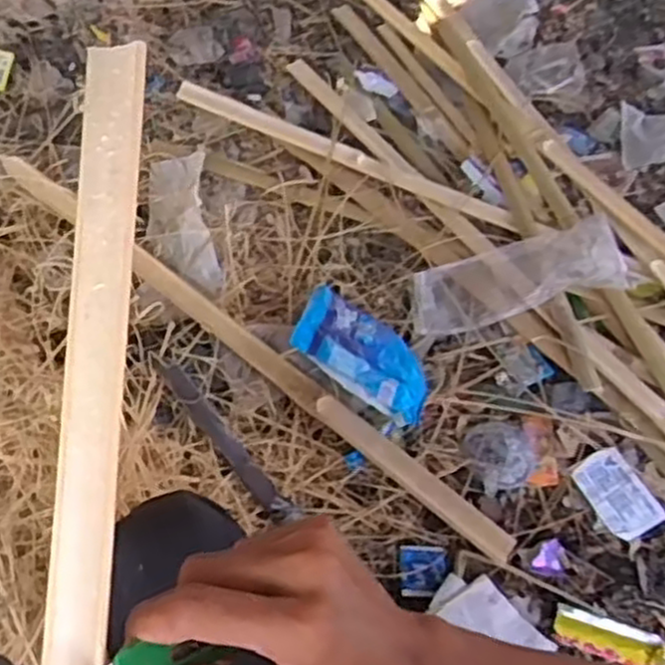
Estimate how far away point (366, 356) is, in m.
0.983
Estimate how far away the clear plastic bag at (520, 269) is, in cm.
106.1
